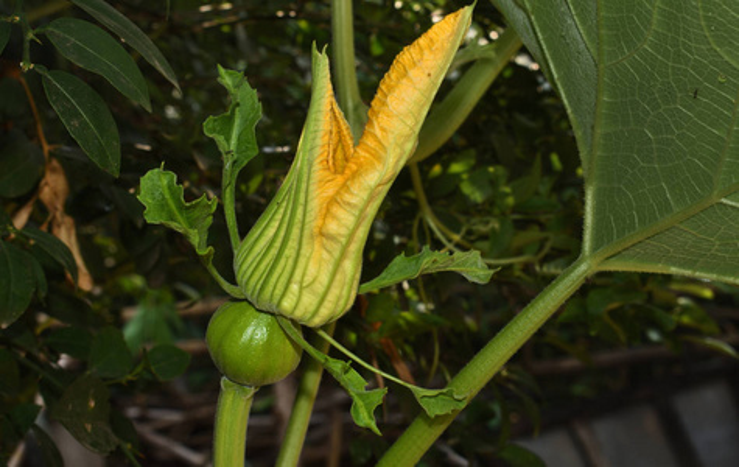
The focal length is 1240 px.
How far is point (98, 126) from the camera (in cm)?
49.3
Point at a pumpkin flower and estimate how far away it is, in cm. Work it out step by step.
Location: (341, 184)
Edge pixels: (269, 308), (469, 7)
Size in pixels = √((469 - 269)² + (308 - 7)²) = 361 px
Actual size ≈ 13.0 cm
Depth = focal length · actual size / size in pixels = 1240 · 13.0 / 361 = 44.7 cm
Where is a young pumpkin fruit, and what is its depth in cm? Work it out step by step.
Location: (251, 346)
Edge pixels: (210, 318), (290, 372)
Size in pixels = √((290 - 210)² + (372 - 318)²) = 97 px
Actual size ≈ 3.6 cm
Depth = focal length · actual size / size in pixels = 1240 · 3.6 / 97 = 46.0 cm
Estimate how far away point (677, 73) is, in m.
0.503
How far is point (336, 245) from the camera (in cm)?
44.7
